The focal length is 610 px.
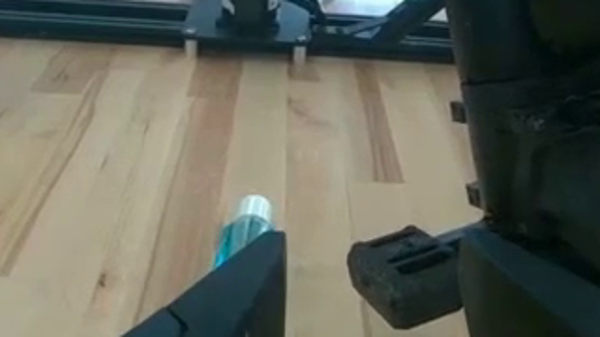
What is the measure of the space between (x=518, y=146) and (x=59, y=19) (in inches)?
20.77

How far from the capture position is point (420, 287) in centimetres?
22.8

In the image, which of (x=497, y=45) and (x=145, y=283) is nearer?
(x=497, y=45)

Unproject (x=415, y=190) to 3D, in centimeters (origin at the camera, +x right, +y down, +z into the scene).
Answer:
(8.4, 1.5, 43.8)

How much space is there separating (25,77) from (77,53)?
6.2cm

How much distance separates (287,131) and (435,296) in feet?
0.929

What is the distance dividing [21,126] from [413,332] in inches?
13.13

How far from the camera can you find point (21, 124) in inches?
18.74

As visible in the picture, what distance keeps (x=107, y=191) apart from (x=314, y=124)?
0.576 ft

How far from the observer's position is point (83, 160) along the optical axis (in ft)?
1.456

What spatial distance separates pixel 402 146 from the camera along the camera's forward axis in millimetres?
486

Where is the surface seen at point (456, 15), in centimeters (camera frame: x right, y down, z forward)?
(6.2, -6.0, 23.4)

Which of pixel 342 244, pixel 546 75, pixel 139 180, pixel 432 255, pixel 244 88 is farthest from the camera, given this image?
pixel 244 88

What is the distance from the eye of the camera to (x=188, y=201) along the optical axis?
412 millimetres

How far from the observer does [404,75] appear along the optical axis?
59.6 centimetres

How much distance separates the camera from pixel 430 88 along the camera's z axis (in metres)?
0.576

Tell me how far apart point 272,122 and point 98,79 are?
168 millimetres

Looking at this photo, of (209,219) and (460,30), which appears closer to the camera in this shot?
(460,30)

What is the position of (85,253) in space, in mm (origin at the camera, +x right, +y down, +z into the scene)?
(-127, 50, 366)

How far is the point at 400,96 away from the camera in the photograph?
0.557 meters

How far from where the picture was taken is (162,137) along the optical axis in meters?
0.474

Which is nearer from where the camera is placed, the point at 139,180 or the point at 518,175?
the point at 518,175

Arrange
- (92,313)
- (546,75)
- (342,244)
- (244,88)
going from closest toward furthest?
(546,75)
(92,313)
(342,244)
(244,88)
